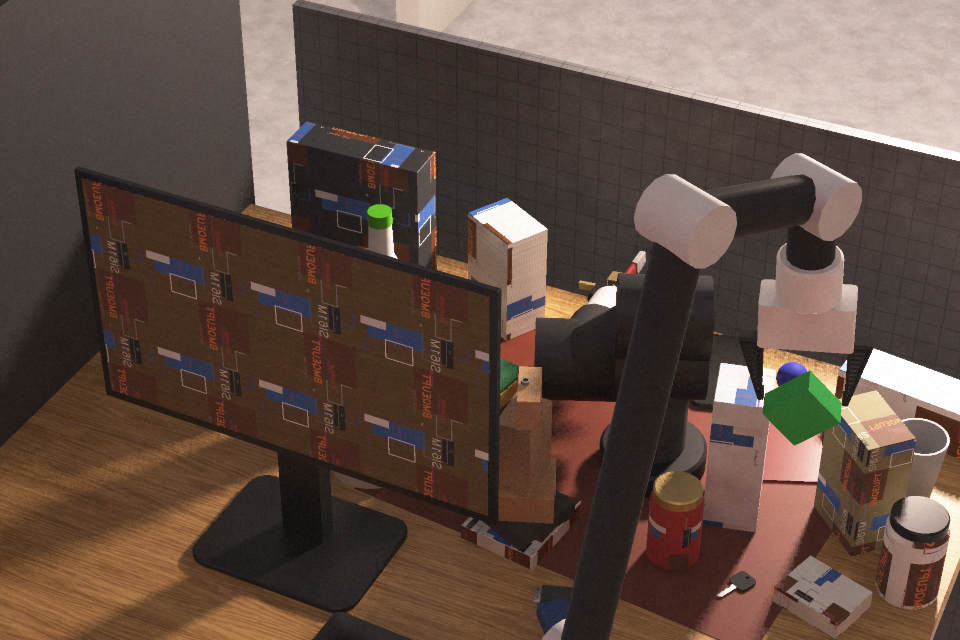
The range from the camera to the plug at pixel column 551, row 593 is 2.24 meters.
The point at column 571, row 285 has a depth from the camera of 2.97 meters.
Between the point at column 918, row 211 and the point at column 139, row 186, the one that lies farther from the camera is the point at column 918, row 211.
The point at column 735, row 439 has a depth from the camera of 2.25 meters.
